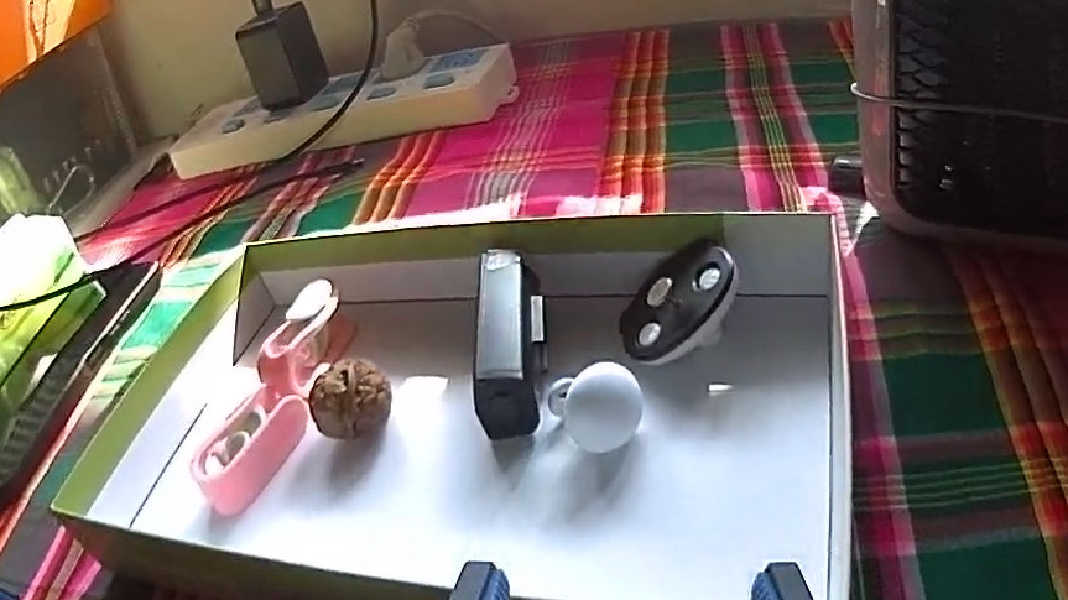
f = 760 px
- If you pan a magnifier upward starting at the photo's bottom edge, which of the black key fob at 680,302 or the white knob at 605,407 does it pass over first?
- the white knob
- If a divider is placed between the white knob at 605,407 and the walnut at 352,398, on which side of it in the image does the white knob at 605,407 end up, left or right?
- right
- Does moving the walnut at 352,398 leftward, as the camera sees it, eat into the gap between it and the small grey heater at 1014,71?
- no
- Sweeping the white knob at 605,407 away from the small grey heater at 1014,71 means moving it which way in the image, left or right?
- left
